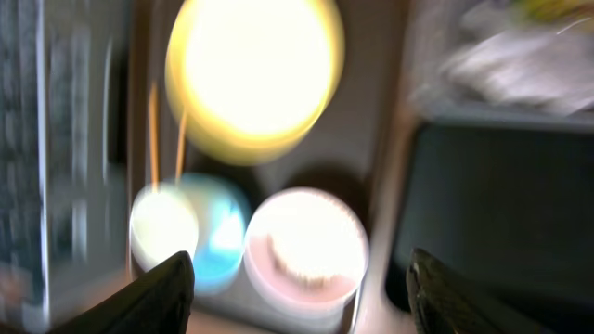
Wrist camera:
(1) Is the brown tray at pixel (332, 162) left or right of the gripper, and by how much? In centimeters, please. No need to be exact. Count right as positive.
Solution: 4
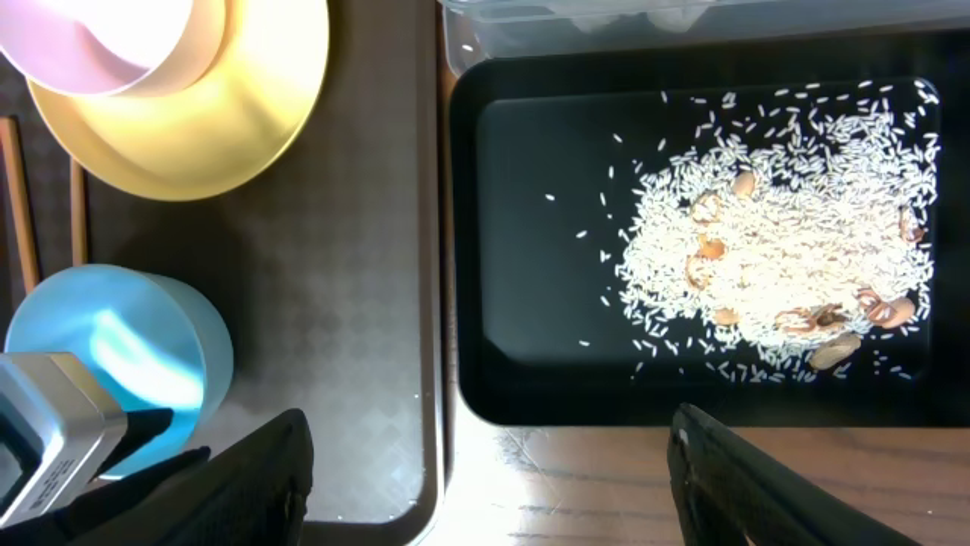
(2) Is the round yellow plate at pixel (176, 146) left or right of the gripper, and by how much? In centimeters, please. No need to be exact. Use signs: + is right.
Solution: -19
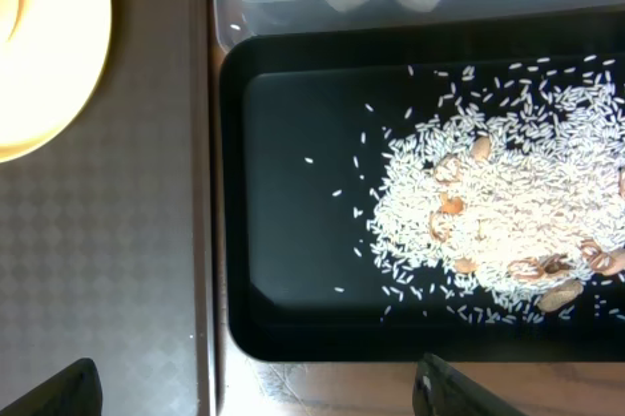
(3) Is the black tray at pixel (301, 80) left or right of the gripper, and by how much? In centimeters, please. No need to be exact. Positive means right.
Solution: 3
